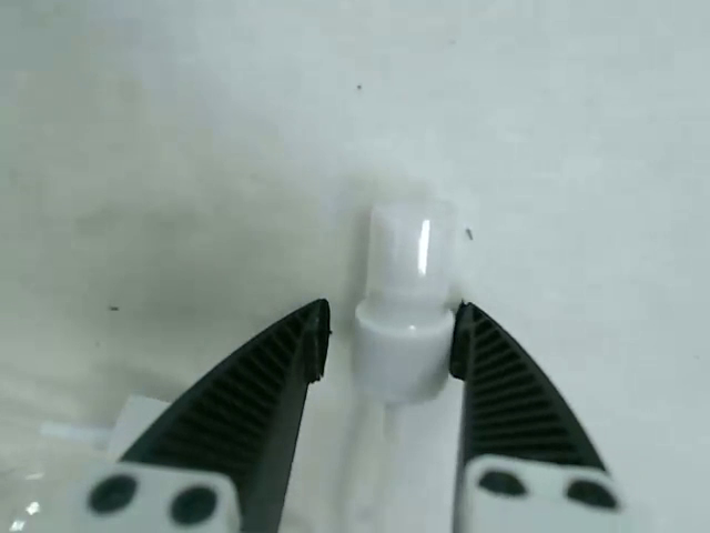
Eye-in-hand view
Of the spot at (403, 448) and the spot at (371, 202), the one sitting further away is the spot at (403, 448).
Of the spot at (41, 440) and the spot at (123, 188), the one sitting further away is the spot at (41, 440).
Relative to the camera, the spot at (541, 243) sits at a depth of 5.1 in.
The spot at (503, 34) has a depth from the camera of 4.5 in.
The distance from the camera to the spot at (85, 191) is 4.8 in.
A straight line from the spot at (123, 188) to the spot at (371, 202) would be 2.4 in long.
